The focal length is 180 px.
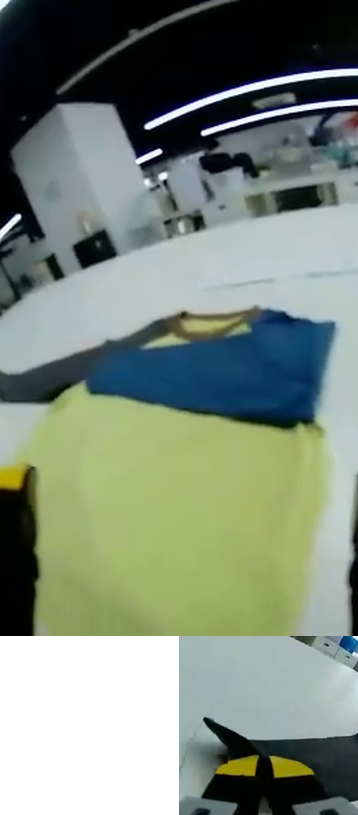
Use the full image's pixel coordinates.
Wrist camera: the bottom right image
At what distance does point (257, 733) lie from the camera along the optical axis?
0.243 metres

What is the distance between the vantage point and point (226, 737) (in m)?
0.161

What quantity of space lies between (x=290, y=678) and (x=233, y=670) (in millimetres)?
164

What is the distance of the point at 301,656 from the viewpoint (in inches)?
26.18

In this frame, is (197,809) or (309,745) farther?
(309,745)

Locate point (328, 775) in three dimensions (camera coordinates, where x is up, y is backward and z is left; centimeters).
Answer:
(-7.4, -23.7, -8.4)

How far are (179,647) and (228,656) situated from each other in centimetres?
11.8

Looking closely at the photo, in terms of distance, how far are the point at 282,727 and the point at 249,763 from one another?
0.567 ft

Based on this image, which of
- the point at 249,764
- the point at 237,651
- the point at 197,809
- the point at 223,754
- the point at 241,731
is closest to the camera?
the point at 197,809

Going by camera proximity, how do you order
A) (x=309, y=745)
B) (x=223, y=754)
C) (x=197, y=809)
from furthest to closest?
(x=309, y=745)
(x=223, y=754)
(x=197, y=809)

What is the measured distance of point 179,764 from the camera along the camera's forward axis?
0.518 ft

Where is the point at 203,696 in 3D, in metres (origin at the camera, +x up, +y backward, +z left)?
(0.039, -0.242, 0.095)

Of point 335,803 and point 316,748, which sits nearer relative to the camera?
point 335,803

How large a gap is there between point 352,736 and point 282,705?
6.61 inches

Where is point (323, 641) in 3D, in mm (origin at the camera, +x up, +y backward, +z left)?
(1119, -2153, -771)

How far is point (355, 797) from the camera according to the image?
223mm

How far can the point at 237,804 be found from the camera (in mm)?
70

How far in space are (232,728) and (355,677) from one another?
0.894m

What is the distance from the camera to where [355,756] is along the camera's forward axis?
0.980 ft

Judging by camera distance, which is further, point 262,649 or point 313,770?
point 262,649

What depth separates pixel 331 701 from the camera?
45.1 centimetres

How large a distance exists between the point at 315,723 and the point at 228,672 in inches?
7.61

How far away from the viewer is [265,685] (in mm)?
349
